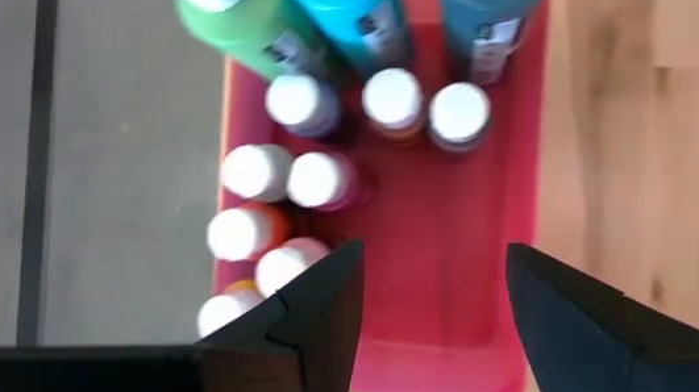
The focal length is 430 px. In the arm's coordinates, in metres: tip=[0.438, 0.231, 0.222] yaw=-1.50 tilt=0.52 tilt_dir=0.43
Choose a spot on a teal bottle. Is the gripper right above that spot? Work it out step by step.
Teal bottle: pixel (495, 1)
Where the gripper would land: (468, 247)
Gap right in the image ≈ 0.019 m
Gap up in the image ≈ 0.101 m
Image right, in the arm's axes = (cos(yaw), sin(yaw)) = (cos(-1.50), sin(-1.50)) = (0.071, -0.997)
Image up, in the arm's axes = (-sin(yaw), cos(yaw)) = (0.997, 0.071)
Move = gap right × image right + gap up × image up = 0.019 × (0.071, -0.997) + 0.101 × (0.997, 0.071) = (0.102, -0.012) m
Target = tip + move = (0.438, 0.231) + (0.102, -0.012) = (0.540, 0.219) m
Length of the move = √(0.102² + (-0.012)²) = 0.103 m
Lined up (within 0.02 m)? 0.103 ≥ 0.02, so no
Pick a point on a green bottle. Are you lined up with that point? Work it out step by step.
Green bottle: pixel (233, 10)
Where the gripper would land: (468, 247)
Gap right in the image ≈ -0.091 m
Gap up in the image ≈ 0.103 m
Image right, in the arm's axes = (cos(yaw), sin(yaw)) = (cos(-1.50), sin(-1.50)) = (0.071, -0.997)
Image up, in the arm's axes = (-sin(yaw), cos(yaw)) = (0.997, 0.071)
Move = gap right × image right + gap up × image up = -0.091 × (0.071, -0.997) + 0.103 × (0.997, 0.071) = (0.096, 0.098) m
Target = tip + move = (0.438, 0.231) + (0.096, 0.098) = (0.534, 0.329) m
Length of the move = √(0.096² + 0.098²) = 0.137 m
Lined up (within 0.02 m)? 0.137 ≥ 0.02, so no
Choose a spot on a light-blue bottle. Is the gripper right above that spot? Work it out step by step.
Light-blue bottle: pixel (344, 1)
Where the gripper would land: (468, 247)
Gap right in the image ≈ -0.045 m
Gap up in the image ≈ 0.106 m
Image right, in the arm's axes = (cos(yaw), sin(yaw)) = (cos(-1.50), sin(-1.50)) = (0.071, -0.997)
Image up, in the arm's axes = (-sin(yaw), cos(yaw)) = (0.997, 0.071)
Move = gap right × image right + gap up × image up = -0.045 × (0.071, -0.997) + 0.106 × (0.997, 0.071) = (0.102, 0.052) m
Target = tip + move = (0.438, 0.231) + (0.102, 0.052) = (0.540, 0.283) m
Length of the move = √(0.102² + 0.052²) = 0.114 m
Lined up (within 0.02 m)? 0.114 ≥ 0.02, so no
